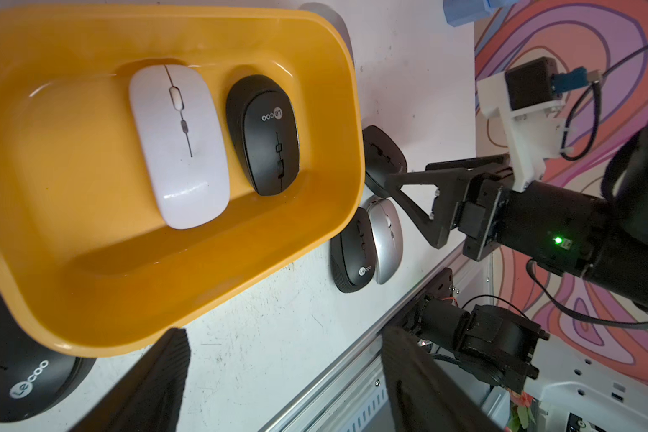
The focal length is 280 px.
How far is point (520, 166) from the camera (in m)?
0.23
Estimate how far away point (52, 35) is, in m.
0.13
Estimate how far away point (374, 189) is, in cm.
35.4
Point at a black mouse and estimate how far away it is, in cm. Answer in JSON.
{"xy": [261, 121], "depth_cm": 22.5}
